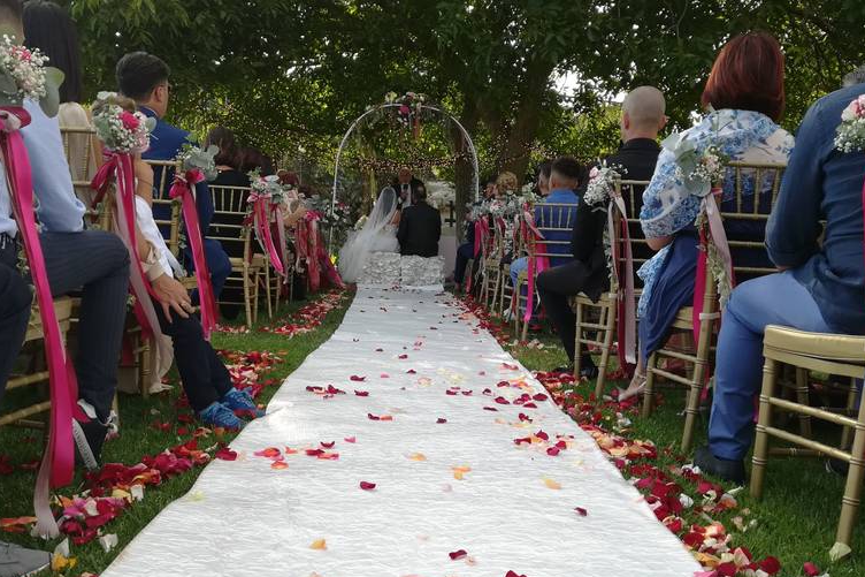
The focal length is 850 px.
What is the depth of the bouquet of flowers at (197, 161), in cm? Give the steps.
Endpoints: (175, 161), (215, 161)
Real size ~ 17.4 cm
Size in the image = 215 - 175 = 40 px
Distance = focal length * real size / size in the image = 850 * 17.4 / 40 = 369.7 cm
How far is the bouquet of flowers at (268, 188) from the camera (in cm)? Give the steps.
Endpoints: (249, 191), (284, 191)
Real size ~ 28.9 cm
Size in the image = 284 - 249 = 35 px
Distance = focal length * real size / size in the image = 850 * 28.9 / 35 = 701.9 cm
